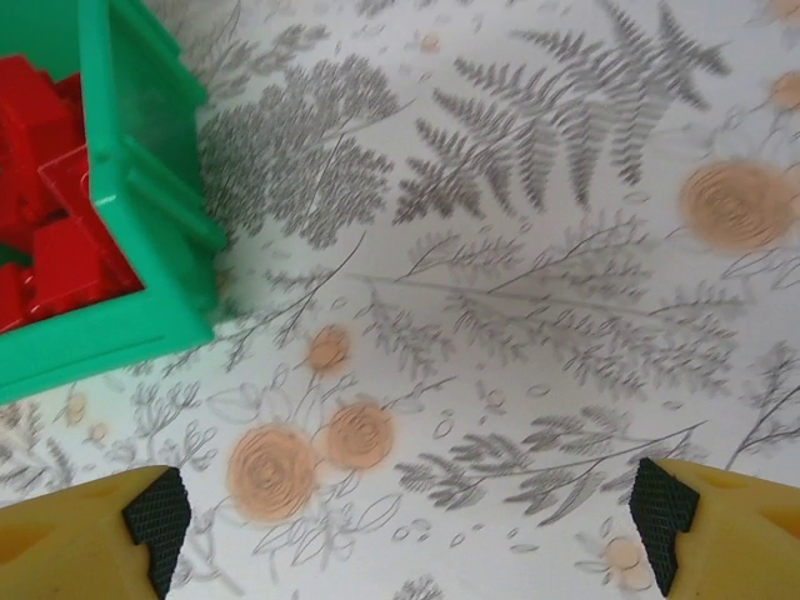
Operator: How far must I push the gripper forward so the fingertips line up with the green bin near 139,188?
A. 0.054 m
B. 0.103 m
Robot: B. 0.103 m
